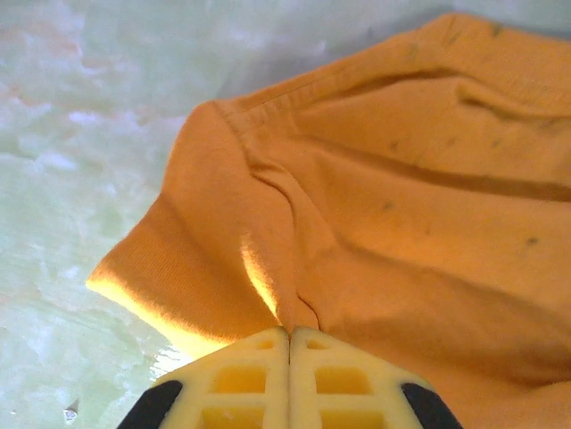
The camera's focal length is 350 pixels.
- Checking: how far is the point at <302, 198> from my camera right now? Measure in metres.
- Roughly 0.164 meters
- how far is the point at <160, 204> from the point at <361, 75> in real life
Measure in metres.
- Roughly 0.111 meters
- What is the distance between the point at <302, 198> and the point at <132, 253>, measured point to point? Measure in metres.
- Roughly 0.077 meters
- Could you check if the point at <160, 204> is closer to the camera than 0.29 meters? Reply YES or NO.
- YES
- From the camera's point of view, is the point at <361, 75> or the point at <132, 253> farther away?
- The point at <361, 75>
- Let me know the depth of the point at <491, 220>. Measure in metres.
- Roughly 0.167 meters
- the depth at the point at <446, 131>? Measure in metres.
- Roughly 0.168 meters
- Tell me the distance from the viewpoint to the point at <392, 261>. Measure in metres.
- Roughly 0.171 meters
